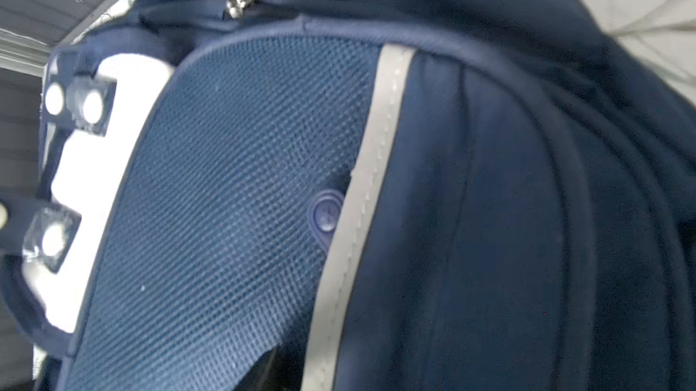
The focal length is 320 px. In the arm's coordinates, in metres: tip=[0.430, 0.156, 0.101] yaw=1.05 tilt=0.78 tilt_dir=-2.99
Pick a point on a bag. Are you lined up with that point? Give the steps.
Bag: at (370, 175)
Spot straight below the gripper: (372, 367)
Gap right in the picture ~ 0.007 m
Gap up in the picture ~ 0.052 m
Picture right, in the arm's axes = (cos(yaw), sin(yaw)) = (cos(1.05), sin(1.05)) = (0.498, 0.867)
Picture up, in the arm's axes = (-sin(yaw), cos(yaw)) = (-0.867, 0.498)
Move = gap right * picture right + gap up * picture up = 0.007 * (0.498, 0.867) + 0.052 * (-0.867, 0.498) = (-0.042, 0.032) m
Goal = tip + move = (0.430, 0.156) + (-0.042, 0.032) = (0.388, 0.188) m
Distance to move = sqrt((-0.042)**2 + 0.032**2) = 0.053 m
Lined up (within 0.02 m)? 0.053 >= 0.02, so no
